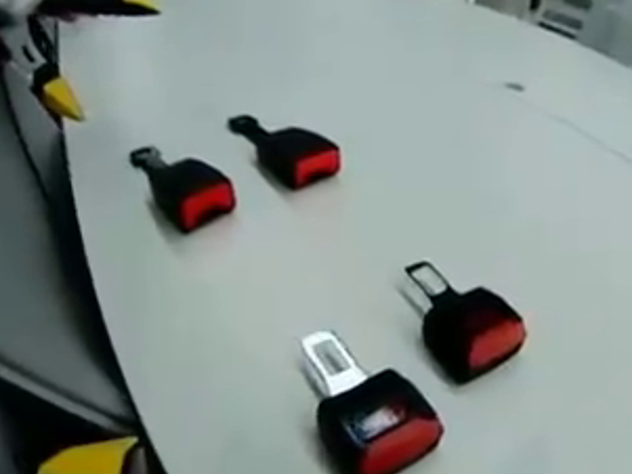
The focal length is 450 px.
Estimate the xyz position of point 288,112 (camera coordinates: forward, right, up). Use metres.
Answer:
(0.501, -0.033, 0.144)

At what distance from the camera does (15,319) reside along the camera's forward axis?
19.4 cm

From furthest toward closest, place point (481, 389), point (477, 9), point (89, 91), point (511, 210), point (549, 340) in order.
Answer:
point (477, 9)
point (89, 91)
point (511, 210)
point (549, 340)
point (481, 389)

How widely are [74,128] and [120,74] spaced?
0.626ft

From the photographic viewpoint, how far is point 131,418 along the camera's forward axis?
0.734ft

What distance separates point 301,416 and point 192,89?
1.575ft

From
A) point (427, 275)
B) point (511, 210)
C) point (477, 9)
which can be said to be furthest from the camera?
point (477, 9)

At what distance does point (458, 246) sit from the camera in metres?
0.324

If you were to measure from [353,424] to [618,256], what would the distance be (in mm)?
280

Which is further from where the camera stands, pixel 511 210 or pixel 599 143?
pixel 599 143

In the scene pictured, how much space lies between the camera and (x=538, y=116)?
1.742 ft

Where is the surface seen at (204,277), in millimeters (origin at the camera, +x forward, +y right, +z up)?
(299, -77, -27)

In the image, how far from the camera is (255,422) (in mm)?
218

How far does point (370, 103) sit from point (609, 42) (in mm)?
928

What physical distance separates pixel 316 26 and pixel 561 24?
278.3 cm

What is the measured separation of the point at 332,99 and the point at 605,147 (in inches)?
14.15

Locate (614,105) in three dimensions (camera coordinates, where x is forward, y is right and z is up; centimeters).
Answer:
(61.4, 50.1, 23.5)

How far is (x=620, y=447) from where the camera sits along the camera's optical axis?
191 mm

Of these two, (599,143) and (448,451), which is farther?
(599,143)

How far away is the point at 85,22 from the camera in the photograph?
1044mm

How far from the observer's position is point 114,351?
254mm

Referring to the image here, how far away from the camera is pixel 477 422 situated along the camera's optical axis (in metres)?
0.214

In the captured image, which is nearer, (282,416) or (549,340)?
(282,416)
